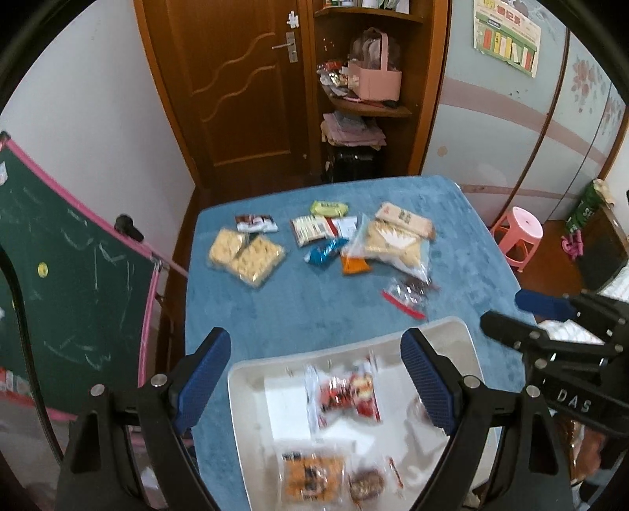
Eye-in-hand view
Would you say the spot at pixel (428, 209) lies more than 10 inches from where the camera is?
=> Yes
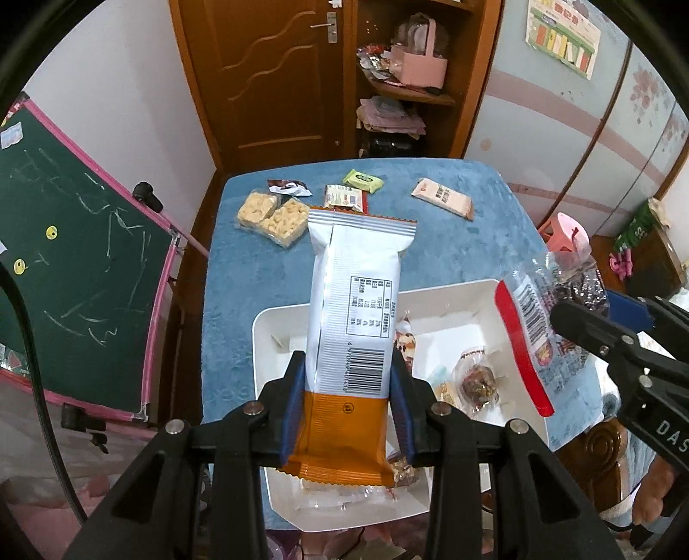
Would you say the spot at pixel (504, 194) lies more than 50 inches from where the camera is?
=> No
